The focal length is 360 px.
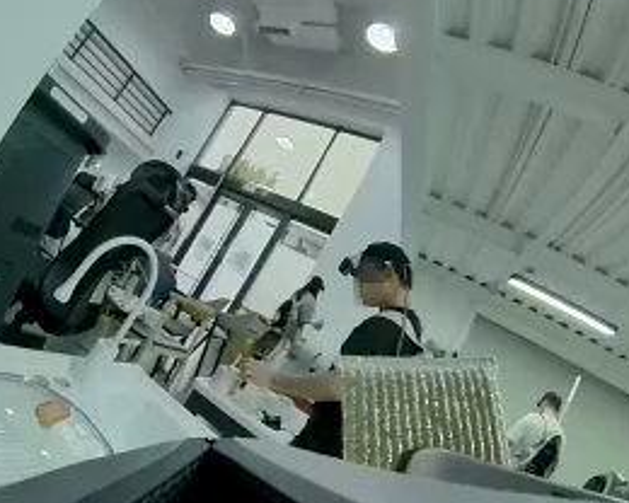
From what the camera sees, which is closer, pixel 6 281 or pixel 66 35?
pixel 66 35

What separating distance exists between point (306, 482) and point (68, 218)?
3.836 metres

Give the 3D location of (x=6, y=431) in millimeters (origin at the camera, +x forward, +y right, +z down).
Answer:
(387, -450, 282)

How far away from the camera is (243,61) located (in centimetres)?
635.2

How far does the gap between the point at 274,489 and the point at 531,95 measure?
2.311 metres

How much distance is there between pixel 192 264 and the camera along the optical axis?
240.24 inches

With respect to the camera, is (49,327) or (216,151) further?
(216,151)

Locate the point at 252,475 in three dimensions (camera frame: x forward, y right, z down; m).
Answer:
(0.081, -0.013, 0.056)

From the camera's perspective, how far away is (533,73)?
5.796ft

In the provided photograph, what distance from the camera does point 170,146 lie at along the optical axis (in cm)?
660.9

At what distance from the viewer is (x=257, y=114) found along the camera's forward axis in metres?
6.871

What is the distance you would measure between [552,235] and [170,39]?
6703 millimetres

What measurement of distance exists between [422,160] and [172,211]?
6.916ft

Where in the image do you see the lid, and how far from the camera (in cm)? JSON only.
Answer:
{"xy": [25, 421], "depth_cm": 44.5}

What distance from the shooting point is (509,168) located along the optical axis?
2738 millimetres

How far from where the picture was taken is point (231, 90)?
6780 mm

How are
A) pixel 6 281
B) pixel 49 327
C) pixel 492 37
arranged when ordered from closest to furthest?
pixel 6 281
pixel 49 327
pixel 492 37

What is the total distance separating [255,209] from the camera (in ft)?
20.551
